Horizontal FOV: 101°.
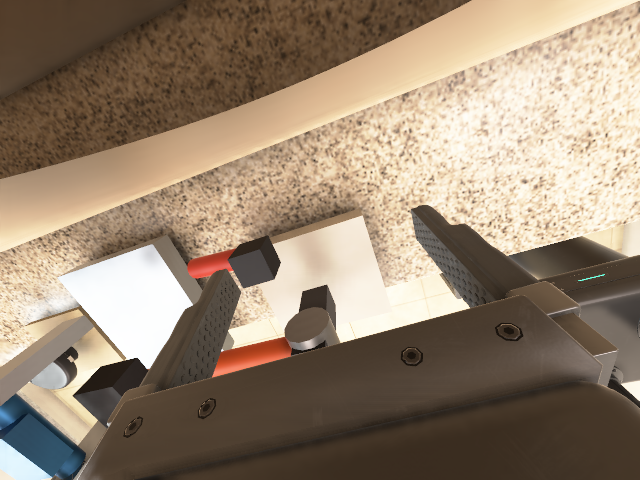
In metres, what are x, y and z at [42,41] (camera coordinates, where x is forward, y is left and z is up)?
(0.219, 0.233, 0.166)

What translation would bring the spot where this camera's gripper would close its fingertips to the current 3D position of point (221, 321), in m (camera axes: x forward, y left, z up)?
(-0.020, 0.051, -0.034)

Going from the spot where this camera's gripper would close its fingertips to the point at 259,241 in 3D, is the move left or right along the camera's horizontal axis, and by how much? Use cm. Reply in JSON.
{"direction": "left", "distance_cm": 5.0}

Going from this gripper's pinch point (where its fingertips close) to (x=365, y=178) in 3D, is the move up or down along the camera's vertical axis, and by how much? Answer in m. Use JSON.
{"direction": "up", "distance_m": 0.077}

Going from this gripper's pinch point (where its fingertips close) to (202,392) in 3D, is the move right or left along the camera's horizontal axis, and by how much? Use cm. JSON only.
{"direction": "left", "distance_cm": 3.1}

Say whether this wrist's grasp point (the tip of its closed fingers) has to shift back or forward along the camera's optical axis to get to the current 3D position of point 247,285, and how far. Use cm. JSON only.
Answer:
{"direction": "forward", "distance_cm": 5.7}

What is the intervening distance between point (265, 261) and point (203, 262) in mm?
78

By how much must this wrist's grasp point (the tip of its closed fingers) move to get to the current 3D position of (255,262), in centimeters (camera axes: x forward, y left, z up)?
(4.8, 5.0, -1.0)

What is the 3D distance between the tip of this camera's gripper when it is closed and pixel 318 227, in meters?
0.13

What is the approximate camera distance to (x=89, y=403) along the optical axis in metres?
0.23

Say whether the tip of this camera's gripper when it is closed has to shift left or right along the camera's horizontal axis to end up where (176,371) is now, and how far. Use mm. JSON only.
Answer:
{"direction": "left", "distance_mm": 53}

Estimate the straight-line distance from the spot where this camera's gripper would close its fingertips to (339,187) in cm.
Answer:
16.2

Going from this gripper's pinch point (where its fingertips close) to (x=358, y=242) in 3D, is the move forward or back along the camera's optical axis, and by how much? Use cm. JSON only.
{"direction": "forward", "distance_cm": 12.9}

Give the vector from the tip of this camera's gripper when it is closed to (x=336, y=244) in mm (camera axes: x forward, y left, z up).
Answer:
(131, -18, 3)

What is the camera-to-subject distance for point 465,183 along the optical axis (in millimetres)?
291

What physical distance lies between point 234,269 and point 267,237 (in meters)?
0.04

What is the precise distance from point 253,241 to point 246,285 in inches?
1.46

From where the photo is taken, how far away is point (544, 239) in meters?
0.31

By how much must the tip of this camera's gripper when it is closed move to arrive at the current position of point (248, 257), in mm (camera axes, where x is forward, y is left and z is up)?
(47, 55, -6)

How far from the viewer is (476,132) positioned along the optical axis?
270mm
